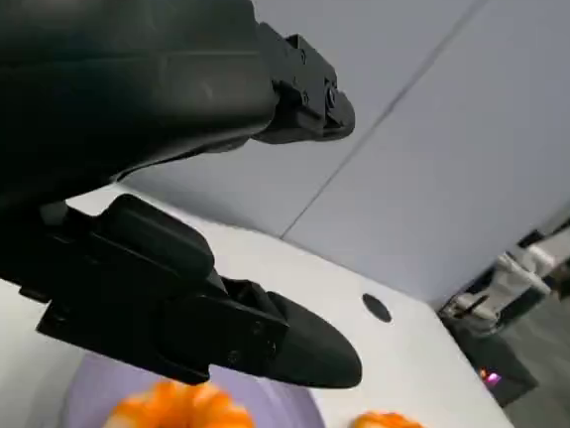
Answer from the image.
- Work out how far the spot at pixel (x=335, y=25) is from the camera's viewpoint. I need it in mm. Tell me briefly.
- Estimated at 391 mm.
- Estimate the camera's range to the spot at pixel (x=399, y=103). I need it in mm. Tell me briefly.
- Somewhere near 447 mm.
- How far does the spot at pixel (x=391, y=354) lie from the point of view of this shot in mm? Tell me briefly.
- Looks like 494 mm.
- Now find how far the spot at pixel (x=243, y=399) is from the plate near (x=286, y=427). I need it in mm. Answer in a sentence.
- They're about 41 mm apart.
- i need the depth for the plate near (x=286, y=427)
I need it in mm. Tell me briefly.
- Maybe 304 mm.
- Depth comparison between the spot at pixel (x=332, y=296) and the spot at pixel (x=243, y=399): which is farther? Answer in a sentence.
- The spot at pixel (x=332, y=296) lies farther out.
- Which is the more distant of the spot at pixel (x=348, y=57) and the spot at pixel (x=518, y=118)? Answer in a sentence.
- My answer is the spot at pixel (x=518, y=118).
